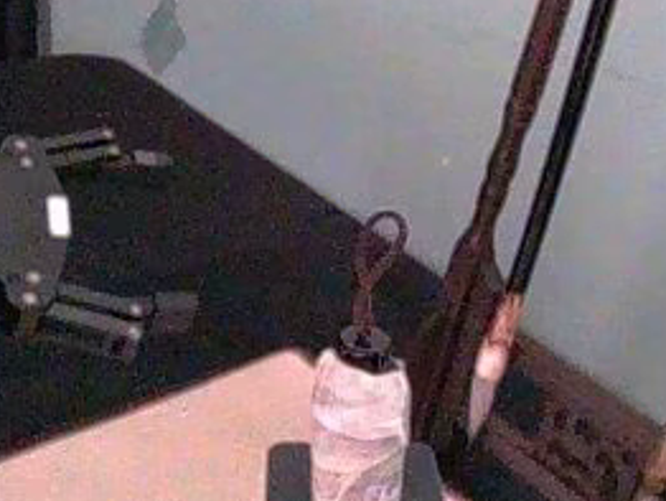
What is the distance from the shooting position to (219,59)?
82.8 cm

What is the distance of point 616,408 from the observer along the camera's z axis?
0.414 m

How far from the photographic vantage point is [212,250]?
0.673 m

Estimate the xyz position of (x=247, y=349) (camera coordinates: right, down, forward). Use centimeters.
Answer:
(-4.9, 5.6, 58.4)

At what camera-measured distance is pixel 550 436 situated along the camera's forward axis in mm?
440

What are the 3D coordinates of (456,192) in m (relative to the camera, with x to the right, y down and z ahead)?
(0.082, -0.040, 0.669)

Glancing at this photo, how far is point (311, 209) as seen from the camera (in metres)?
0.745

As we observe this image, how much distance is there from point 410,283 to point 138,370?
21.1 centimetres

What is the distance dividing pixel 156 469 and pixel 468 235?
188mm

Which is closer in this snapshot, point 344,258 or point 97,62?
point 344,258

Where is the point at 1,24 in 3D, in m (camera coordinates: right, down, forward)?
(-0.335, -0.228, 0.982)

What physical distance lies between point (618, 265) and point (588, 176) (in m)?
0.055

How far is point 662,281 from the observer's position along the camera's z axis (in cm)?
57.2

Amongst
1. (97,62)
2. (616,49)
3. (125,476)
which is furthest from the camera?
(97,62)

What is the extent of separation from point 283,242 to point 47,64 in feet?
1.154

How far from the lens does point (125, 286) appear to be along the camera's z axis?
2.036 feet

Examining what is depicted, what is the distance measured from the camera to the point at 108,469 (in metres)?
0.484

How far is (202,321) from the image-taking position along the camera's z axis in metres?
0.602

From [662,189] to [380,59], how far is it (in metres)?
0.224

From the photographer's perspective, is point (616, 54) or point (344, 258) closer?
point (616, 54)

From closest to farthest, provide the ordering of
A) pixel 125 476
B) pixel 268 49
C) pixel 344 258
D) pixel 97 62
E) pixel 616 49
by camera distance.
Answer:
pixel 125 476
pixel 616 49
pixel 344 258
pixel 268 49
pixel 97 62

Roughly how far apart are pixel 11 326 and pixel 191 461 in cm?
13.8
